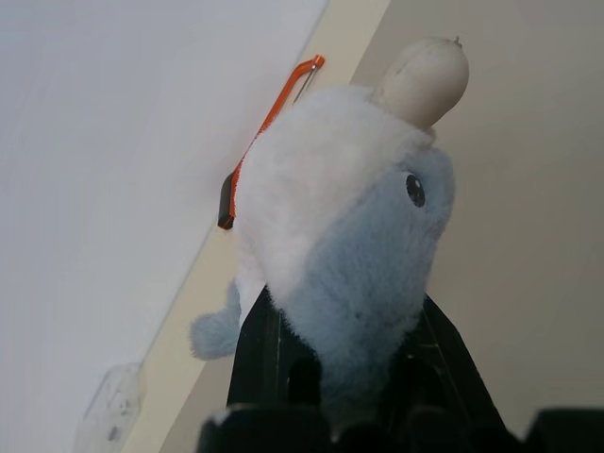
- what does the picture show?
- A wrist-camera view of a fuzzy stuffed animal at the gripper, with an orange and black tool and a clear plastic item on a pale surface behind it.
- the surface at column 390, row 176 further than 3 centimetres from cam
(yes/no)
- yes
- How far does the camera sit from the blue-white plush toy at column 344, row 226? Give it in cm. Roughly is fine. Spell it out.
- six centimetres
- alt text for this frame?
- A blue and white plush toy in front of a black gripper, with an orange-framed tool behind it.
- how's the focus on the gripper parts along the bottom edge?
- Blurry and dark
